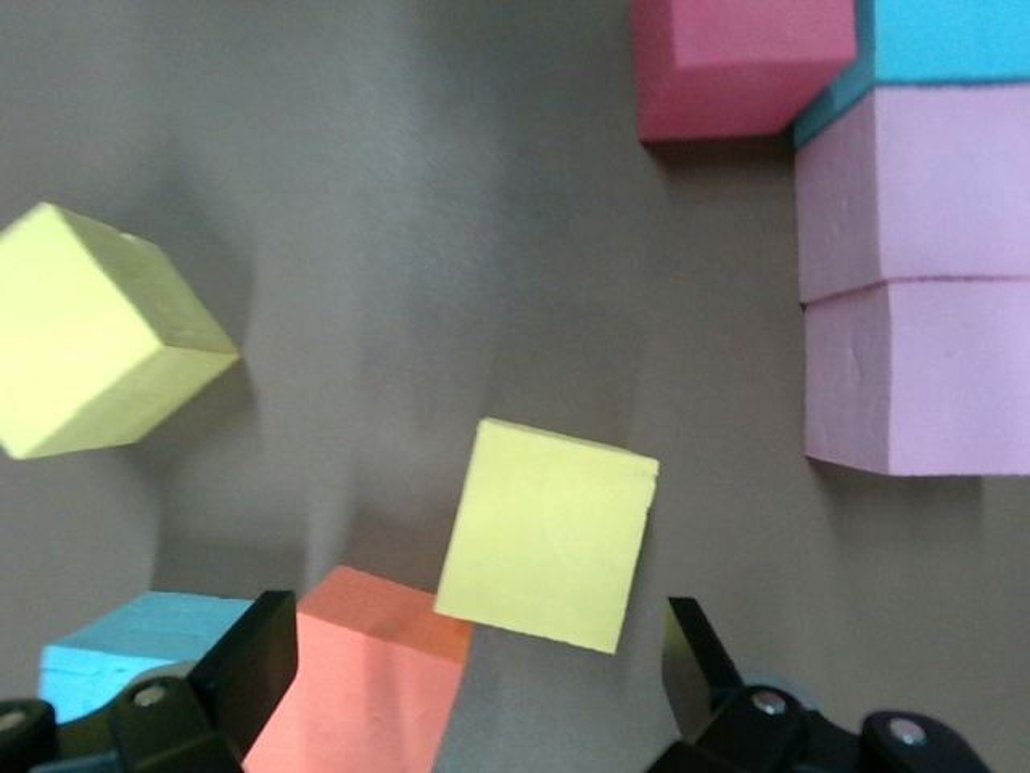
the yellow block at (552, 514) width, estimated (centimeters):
5.9
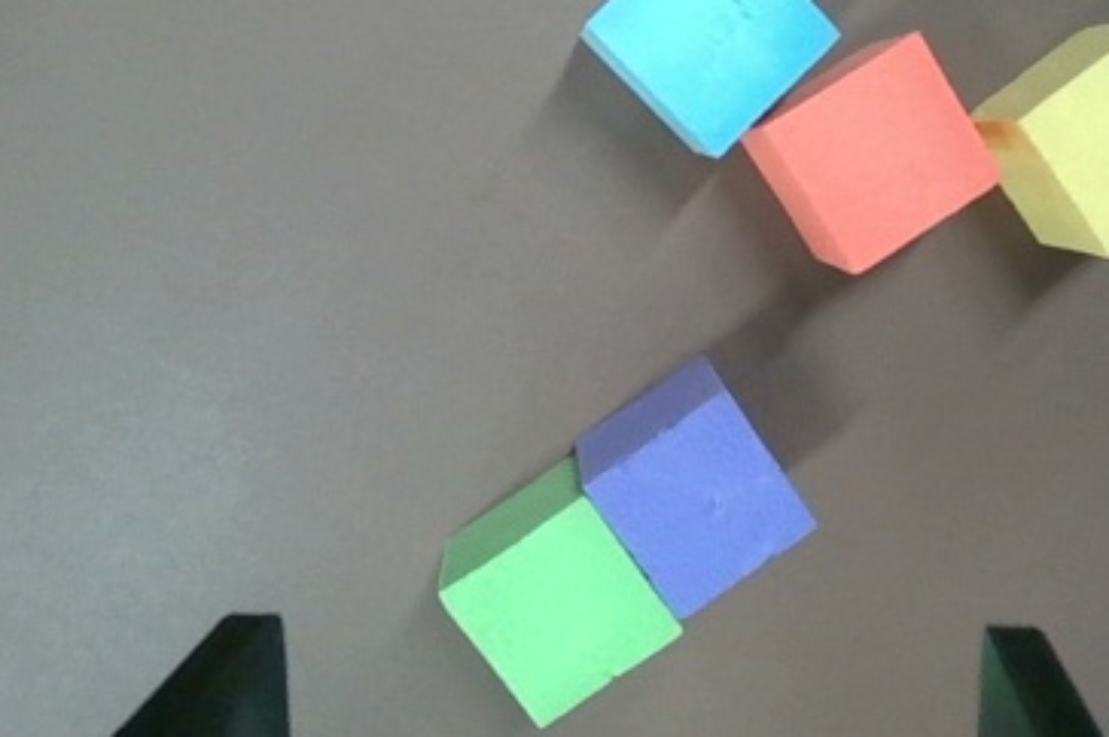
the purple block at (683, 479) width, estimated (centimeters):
5.7
